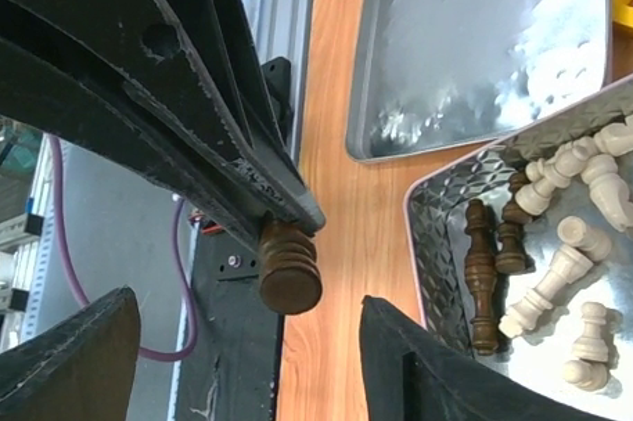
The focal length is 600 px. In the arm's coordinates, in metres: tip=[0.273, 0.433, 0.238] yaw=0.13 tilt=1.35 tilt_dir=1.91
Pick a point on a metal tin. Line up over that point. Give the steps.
Metal tin: at (486, 6)
Where the gripper would land: (279, 312)
Gap right in the image ≈ 0.000 m
Gap up in the image ≈ 0.240 m
Image right, in the arm's axes = (cos(yaw), sin(yaw)) = (cos(0.13), sin(0.13)) = (0.992, 0.130)
Image up, in the arm's axes = (-sin(yaw), cos(yaw)) = (-0.130, 0.992)
Move = gap right × image right + gap up × image up = 0.000 × (0.992, 0.130) + 0.240 × (-0.130, 0.992) = (-0.031, 0.238) m
Target = tip + move = (0.273, 0.433) + (-0.031, 0.238) = (0.242, 0.671) m
Distance to move = √((-0.031)² + 0.238²) = 0.240 m
Lined up before moving (within 0.02 m)? 0.240 ≥ 0.02, so no
